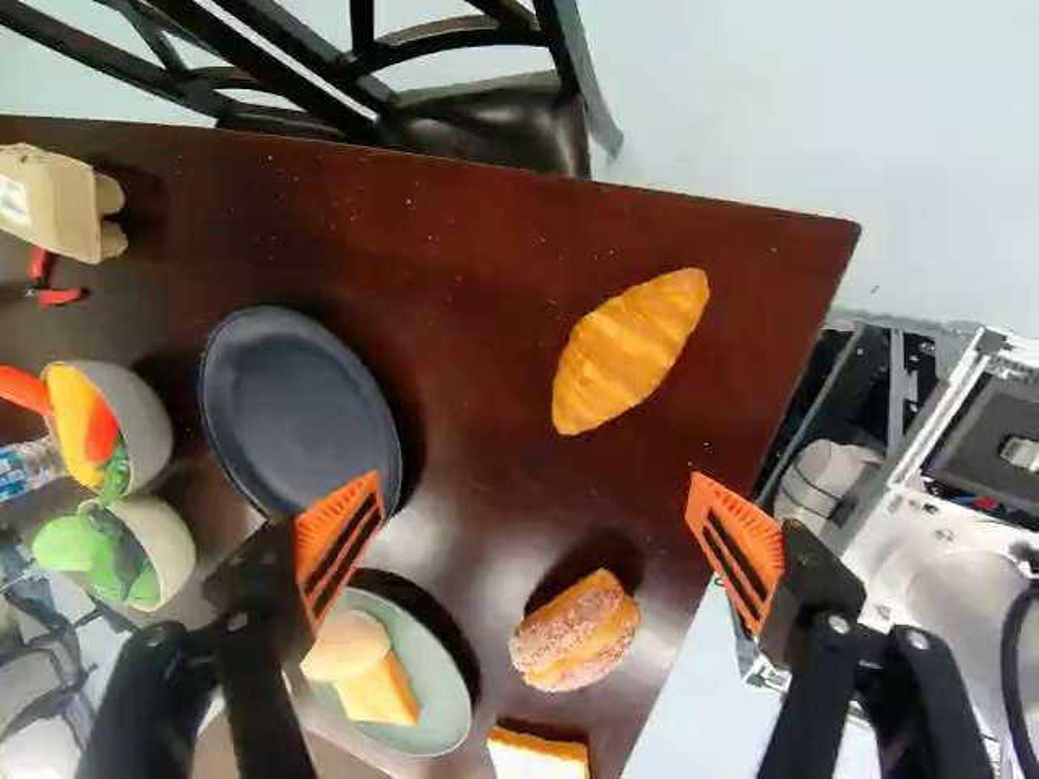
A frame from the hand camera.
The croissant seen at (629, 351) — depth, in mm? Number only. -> 242
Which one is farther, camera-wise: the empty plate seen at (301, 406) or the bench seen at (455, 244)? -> empty plate
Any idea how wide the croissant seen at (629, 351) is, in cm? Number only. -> 6.5
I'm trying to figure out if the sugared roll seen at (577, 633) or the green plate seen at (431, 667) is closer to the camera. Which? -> sugared roll
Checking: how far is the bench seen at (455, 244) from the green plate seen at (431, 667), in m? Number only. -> 0.453
